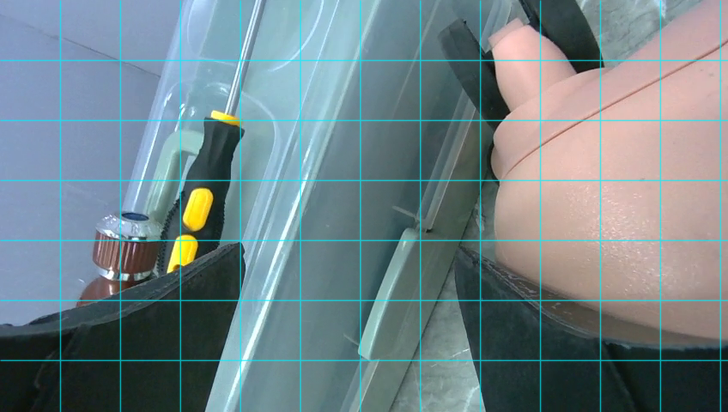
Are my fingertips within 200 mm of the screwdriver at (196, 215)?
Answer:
yes
